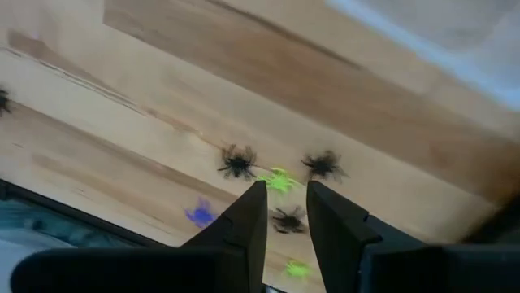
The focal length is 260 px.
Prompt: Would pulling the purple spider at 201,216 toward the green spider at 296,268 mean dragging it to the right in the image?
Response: Yes

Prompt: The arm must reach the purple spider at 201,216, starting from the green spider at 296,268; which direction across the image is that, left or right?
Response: Left

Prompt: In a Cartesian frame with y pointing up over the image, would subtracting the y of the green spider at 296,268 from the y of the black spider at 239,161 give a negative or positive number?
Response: Positive

